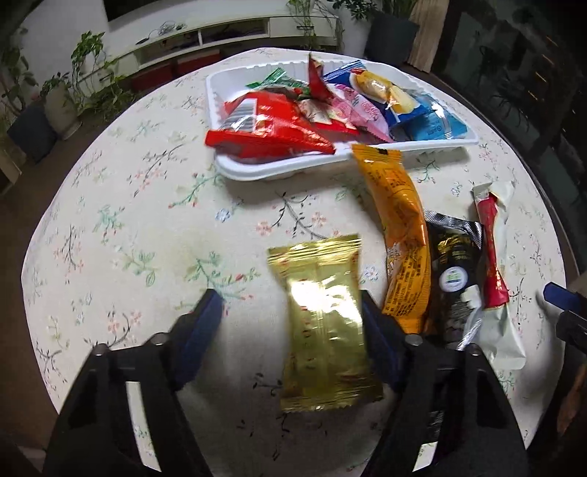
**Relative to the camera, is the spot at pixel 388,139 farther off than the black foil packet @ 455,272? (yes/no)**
Yes.

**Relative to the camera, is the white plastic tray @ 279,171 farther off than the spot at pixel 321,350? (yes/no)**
Yes.

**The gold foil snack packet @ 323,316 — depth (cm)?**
Roughly 10.5 cm.

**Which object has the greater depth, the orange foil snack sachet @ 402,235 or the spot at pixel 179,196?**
The spot at pixel 179,196.

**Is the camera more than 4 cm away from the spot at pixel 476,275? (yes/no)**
Yes.

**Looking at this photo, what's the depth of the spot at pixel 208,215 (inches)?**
Roughly 5.8 in.

